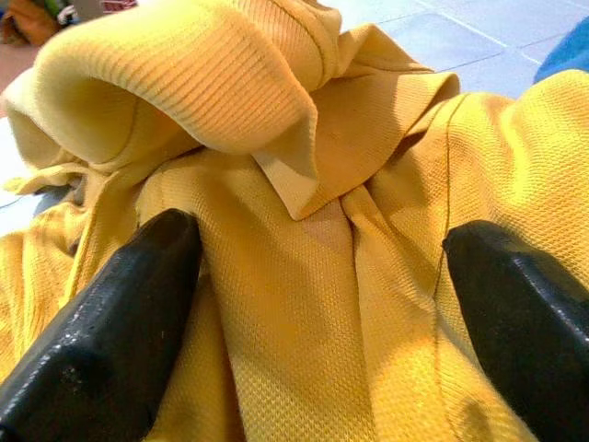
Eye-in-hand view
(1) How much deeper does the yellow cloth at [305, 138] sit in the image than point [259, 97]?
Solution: 21 mm
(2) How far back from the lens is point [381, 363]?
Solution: 76 mm
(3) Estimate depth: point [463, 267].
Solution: 91 mm
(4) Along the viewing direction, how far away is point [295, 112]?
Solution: 80 mm
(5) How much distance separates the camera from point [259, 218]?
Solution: 103 mm
